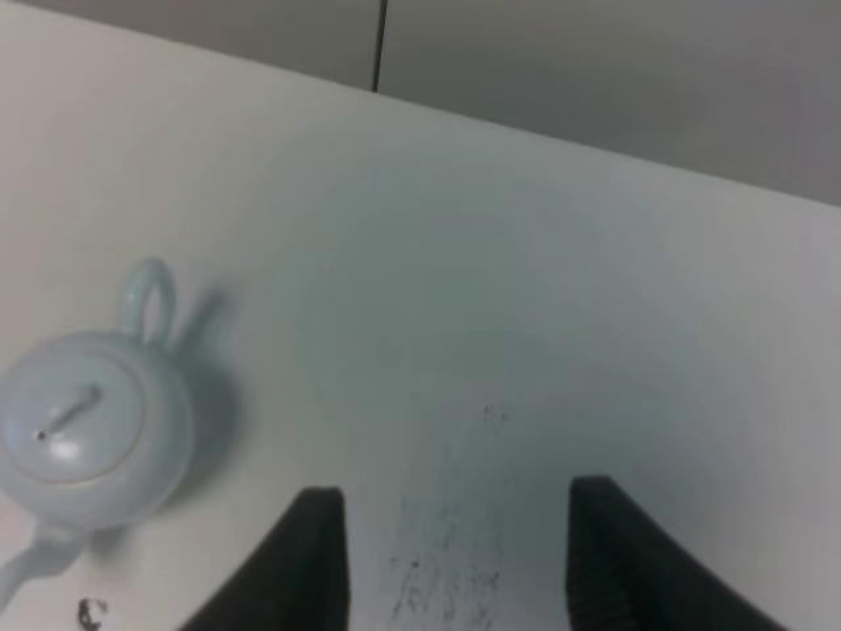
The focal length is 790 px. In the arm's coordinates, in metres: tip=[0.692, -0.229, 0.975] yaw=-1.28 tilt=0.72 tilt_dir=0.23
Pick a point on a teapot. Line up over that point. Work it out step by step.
Teapot: pixel (93, 427)
Where the gripper would land: (400, 568)
Offset right in the image ≈ -0.104 m
Offset up in the image ≈ 0.043 m
Image right, in the arm's axes = (cos(yaw), sin(yaw)) = (cos(-1.28), sin(-1.28)) = (0.287, -0.958)
Image up, in the arm's axes = (-sin(yaw), cos(yaw)) = (0.958, 0.287)
Move = offset right × image right + offset up × image up = -0.104 × (0.287, -0.958) + 0.043 × (0.958, 0.287) = (0.011, 0.112) m
Goal = tip + move = (0.692, -0.229) + (0.011, 0.112) = (0.703, -0.117) m
Distance to move = √(0.011² + 0.112²) = 0.113 m
Lined up before moving (within 0.02 m)? 0.113 ≥ 0.02, so no
